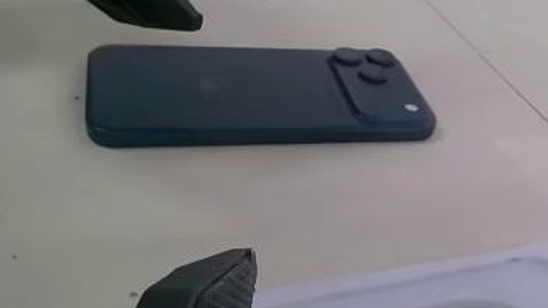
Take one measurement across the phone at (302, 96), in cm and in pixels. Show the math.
Physical size ≈ 16.2 cm
Edge pixels: (86, 96), (422, 96)
Apparent size = 422 - 86 = 336 px
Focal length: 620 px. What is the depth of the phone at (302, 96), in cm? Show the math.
Distance from the camera = focal length × physical size / apparent size = 620 × 16.2 / 336 = 29.9 cm
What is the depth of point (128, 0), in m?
0.206
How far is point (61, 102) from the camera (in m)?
0.277
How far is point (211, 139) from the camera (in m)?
0.270
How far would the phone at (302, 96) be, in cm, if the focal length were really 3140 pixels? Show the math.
Distance from the camera = focal length × physical size / apparent size = 3140 × 16.2 / 336 = 151.4 cm
